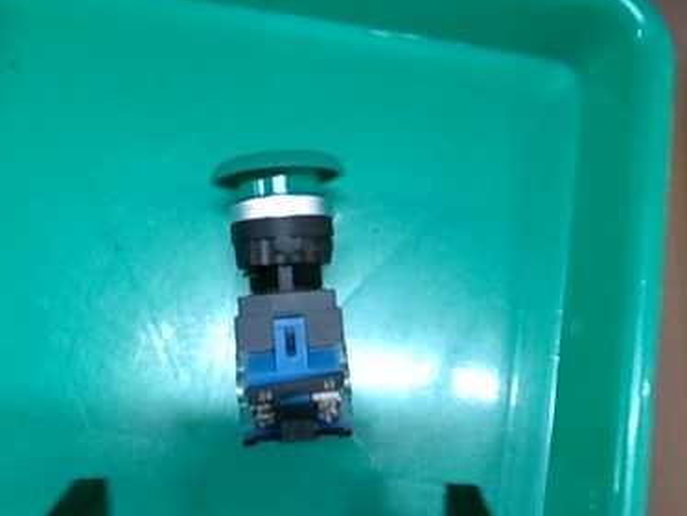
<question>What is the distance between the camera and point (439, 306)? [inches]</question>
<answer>9.1 inches</answer>
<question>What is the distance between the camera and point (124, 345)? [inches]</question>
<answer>8.7 inches</answer>
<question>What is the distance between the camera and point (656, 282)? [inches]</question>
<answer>8.4 inches</answer>
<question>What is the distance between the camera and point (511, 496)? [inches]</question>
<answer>8.7 inches</answer>
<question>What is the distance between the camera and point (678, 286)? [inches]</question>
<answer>9.3 inches</answer>
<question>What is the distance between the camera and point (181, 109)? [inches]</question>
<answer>9.4 inches</answer>
